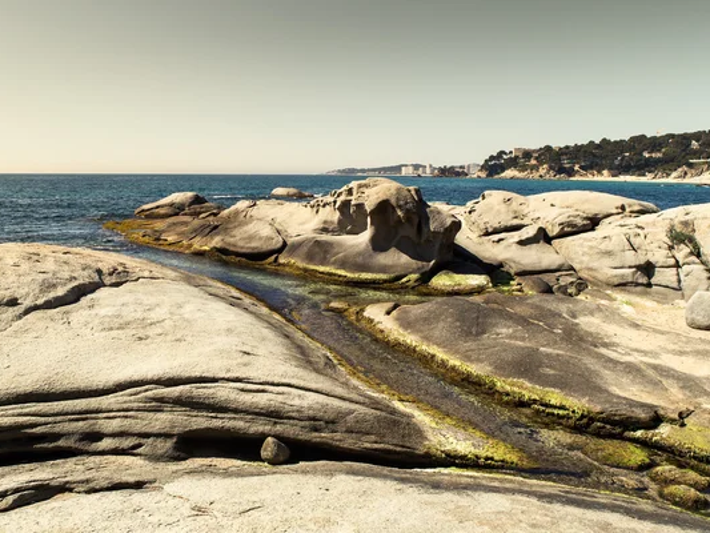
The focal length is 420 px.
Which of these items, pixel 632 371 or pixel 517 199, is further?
pixel 517 199

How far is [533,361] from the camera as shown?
12488 millimetres

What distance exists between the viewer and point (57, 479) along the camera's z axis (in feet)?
22.4

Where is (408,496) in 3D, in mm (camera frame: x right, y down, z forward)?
(881, 3784, 6845)

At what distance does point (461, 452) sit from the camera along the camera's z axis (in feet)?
29.7

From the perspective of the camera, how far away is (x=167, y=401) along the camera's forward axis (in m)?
8.61

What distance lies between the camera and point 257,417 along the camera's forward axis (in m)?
8.70

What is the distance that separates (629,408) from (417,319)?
24.2ft

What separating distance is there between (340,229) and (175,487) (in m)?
24.5

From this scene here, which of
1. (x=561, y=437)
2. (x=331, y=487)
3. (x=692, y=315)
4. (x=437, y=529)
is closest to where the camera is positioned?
(x=437, y=529)

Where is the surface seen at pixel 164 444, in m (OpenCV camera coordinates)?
(-3.68, 3.44, 8.14)

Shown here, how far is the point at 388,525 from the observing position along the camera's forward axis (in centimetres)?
602

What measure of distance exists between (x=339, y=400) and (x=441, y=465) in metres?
2.61

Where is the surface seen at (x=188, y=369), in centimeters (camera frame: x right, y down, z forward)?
(-362, 225, 917)

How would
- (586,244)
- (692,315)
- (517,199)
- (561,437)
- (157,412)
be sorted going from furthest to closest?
1. (517,199)
2. (586,244)
3. (692,315)
4. (561,437)
5. (157,412)

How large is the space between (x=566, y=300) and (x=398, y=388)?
8.67m

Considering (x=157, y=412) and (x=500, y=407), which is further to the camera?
(x=500, y=407)

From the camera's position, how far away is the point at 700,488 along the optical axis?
27.4 ft

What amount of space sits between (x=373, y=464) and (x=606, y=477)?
16.3ft

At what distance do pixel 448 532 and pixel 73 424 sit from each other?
6968 millimetres

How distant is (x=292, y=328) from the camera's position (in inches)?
617

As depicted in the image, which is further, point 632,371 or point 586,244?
point 586,244

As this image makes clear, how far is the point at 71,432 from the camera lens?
7.90 meters
